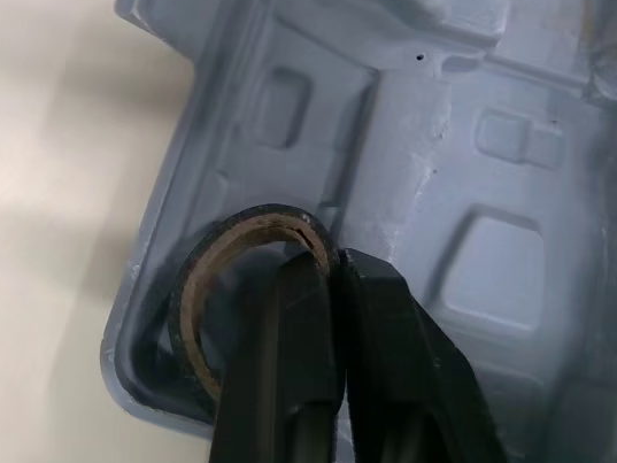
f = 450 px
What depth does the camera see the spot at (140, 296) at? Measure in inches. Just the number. 3.9
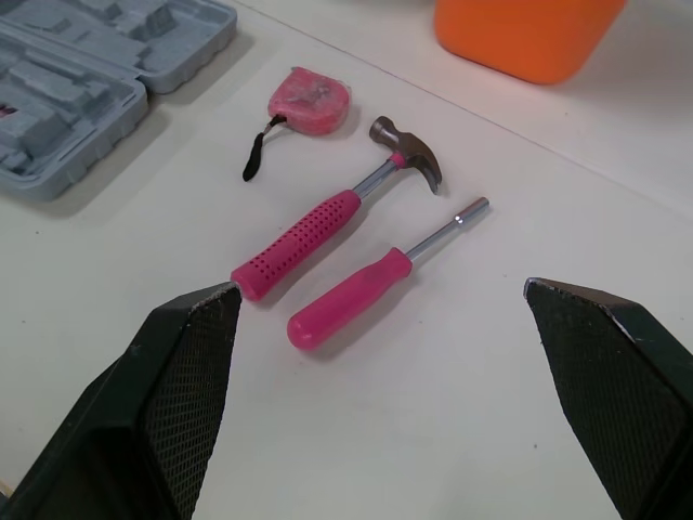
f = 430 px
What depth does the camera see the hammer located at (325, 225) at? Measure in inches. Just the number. 10.6
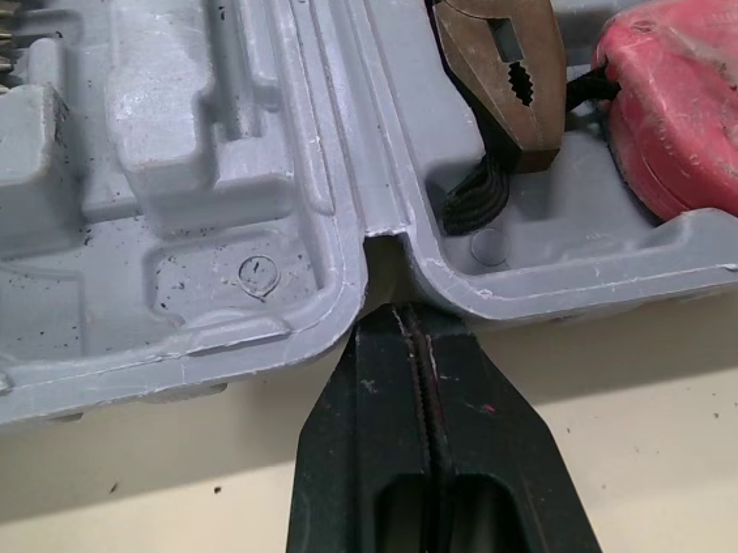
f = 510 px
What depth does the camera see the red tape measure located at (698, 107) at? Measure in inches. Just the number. 4.2
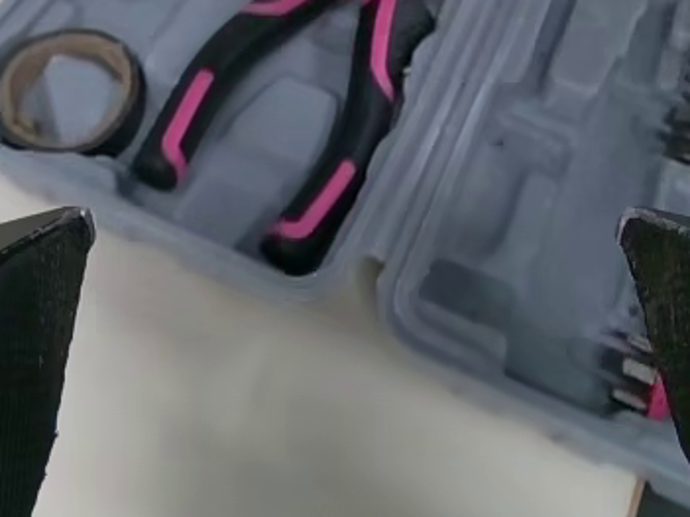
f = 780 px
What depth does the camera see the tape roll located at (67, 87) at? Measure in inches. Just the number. 8.4
